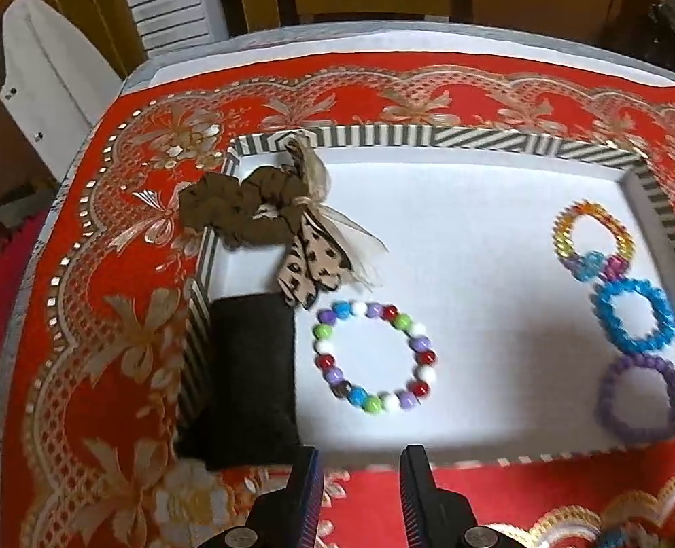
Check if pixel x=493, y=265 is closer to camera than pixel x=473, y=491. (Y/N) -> N.
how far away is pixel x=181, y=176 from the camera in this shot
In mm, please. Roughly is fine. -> 335 millimetres.
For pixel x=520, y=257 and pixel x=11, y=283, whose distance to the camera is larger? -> Pixel x=11, y=283.
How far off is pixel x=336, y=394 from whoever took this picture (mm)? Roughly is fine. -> 220 millimetres.
